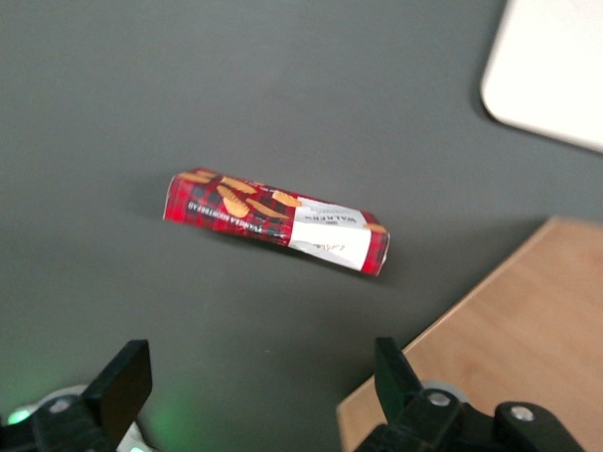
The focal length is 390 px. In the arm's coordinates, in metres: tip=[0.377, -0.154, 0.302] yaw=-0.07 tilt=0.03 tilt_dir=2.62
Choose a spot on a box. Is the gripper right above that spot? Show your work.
Box: pixel (274, 220)
Going straight down, the gripper lands at: (278, 243)
Gap right in the image ≈ -0.003 m
Gap up in the image ≈ 0.021 m
Image right, in the arm's axes = (cos(yaw), sin(yaw)) = (cos(-0.07), sin(-0.07)) = (0.998, -0.070)
Image up, in the arm's axes = (-sin(yaw), cos(yaw)) = (0.070, 0.998)
Move = gap right · image right + gap up · image up = -0.003 · (0.998, -0.070) + 0.021 · (0.070, 0.998) = (-0.002, 0.021) m
Target = tip + move = (0.377, -0.154) + (-0.002, 0.021) = (0.375, -0.133) m
Length of the move = √((-0.002)² + 0.021²) = 0.021 m
Lined up (within 0.02 m)? 0.021 ≥ 0.02, so no
